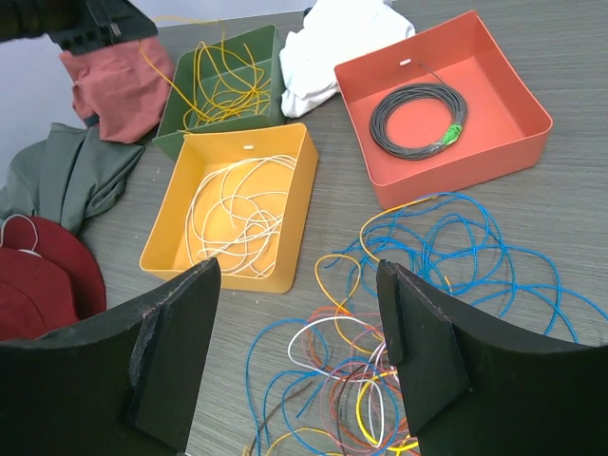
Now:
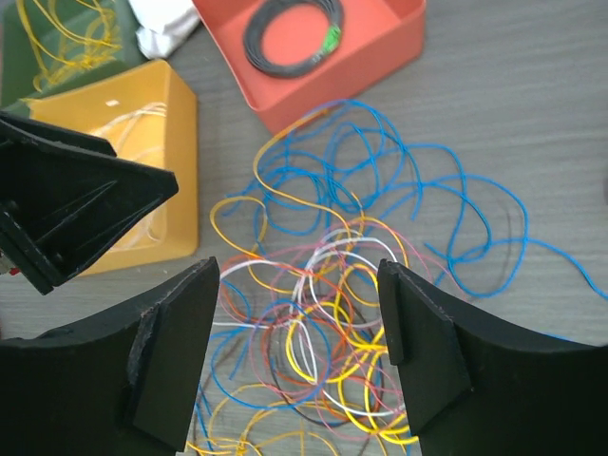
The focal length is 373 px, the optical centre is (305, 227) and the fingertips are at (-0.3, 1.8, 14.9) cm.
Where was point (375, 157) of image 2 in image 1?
[475, 249]
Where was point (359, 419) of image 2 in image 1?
out of view
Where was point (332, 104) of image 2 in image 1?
[443, 193]
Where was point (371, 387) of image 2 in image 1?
out of view
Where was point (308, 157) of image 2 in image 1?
[409, 233]
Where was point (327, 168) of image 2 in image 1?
[425, 248]
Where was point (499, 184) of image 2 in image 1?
[595, 306]
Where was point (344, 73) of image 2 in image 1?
[461, 170]
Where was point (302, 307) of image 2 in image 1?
[378, 370]
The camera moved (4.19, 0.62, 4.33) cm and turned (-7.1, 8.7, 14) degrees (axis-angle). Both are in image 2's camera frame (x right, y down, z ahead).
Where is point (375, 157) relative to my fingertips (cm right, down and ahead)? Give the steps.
In image 1: (475, 249)
Lens distortion: small
With the camera's turn undone = (475, 249) rotated by (7.1, -8.7, -14) degrees = (407, 170)
Parallax in x = 407 - 375 = 32 px
Pixels from centre = 407 - 305 = 102 px
Depth = (focal length * move right - pixels from centre * move ahead) / parallax = (373 * 4.19 - 102 * 4.33) / 32 = (1562.87 - 441.66) / 32 = 1121.21 / 32 = 35.0 cm
Right of the camera = (x - centre x) * depth / focal length = (375 - 305) * 35.0 / 373 = 6.6 cm
Down from the camera = (y - centre y) * depth / focal length = (157 - 227) * 35.0 / 373 = -6.6 cm
Offset = (right, down, depth) - fingertips = (6.6, -6.6, 35.0) - (-0.3, 1.8, 14.9) = (6.9, -8.4, 20.1) cm
Between the fingers? no
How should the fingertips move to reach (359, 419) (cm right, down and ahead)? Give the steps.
In image 1: out of view, so can't triangulate
Depth by eye: about 29.3 cm
Right of the camera = (x - centre x) * depth / focal length = (359 - 305) * 29.3 / 373 = 4.2 cm
Down from the camera = (y - centre y) * depth / focal length = (419 - 227) * 29.3 / 373 = 15.1 cm
Offset = (right, down, depth) - fingertips = (4.2, 15.1, 29.3) - (-0.3, 1.8, 14.9) = (4.5, 13.3, 14.4) cm
Between the fingers? no
